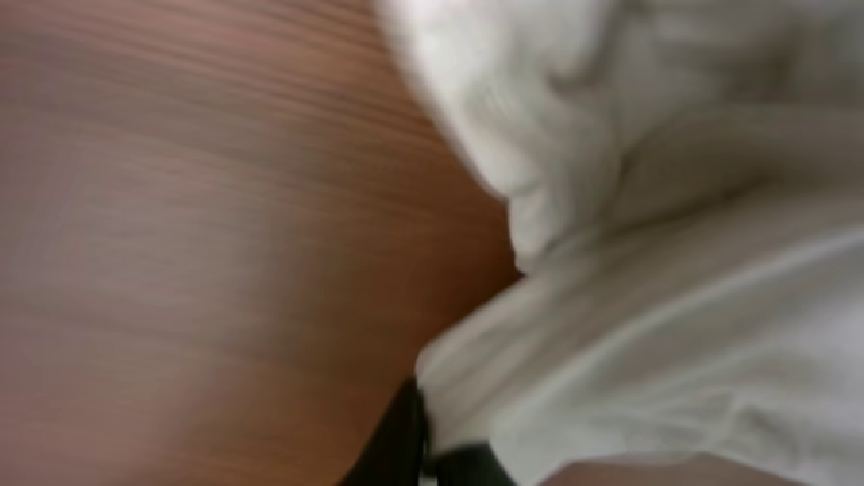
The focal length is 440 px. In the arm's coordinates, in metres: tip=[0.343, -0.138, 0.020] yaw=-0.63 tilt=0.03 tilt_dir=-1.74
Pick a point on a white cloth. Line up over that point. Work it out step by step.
White cloth: pixel (652, 119)
Spot straight below the gripper: (428, 309)
Error right in the picture ≈ 0.051 m
Error up in the picture ≈ 0.054 m
Picture right, in the arm's axes = (cos(yaw), sin(yaw)) = (cos(-0.63), sin(-0.63)) = (0.808, -0.589)
Picture up, in the arm's axes = (-sin(yaw), cos(yaw)) = (0.589, 0.808)
Move = error right × picture right + error up × picture up = 0.051 × (0.808, -0.589) + 0.054 × (0.589, 0.808) = (0.073, 0.014) m
Goal = tip + move = (0.343, -0.138) + (0.073, 0.014) = (0.416, -0.124) m
Distance to move = √(0.073² + 0.014²) = 0.074 m
Lined up before the move (within 0.02 m)? 0.074 ≥ 0.02, so no
